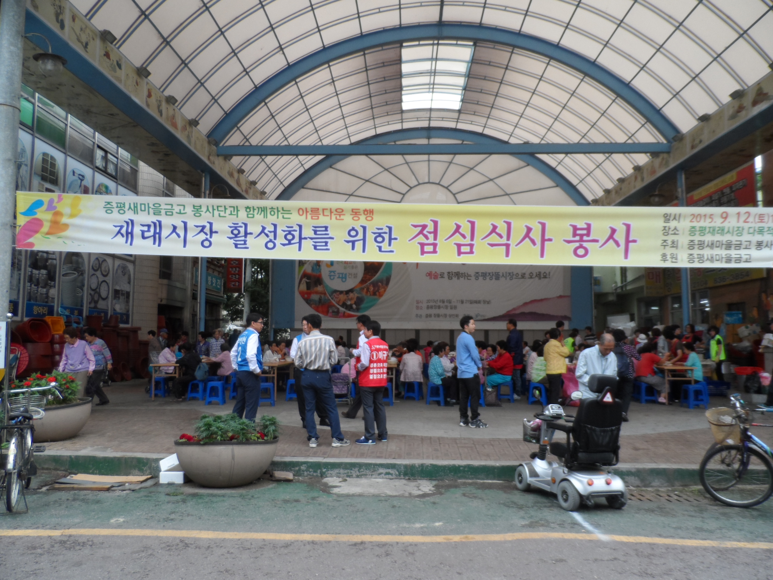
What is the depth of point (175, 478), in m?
5.930
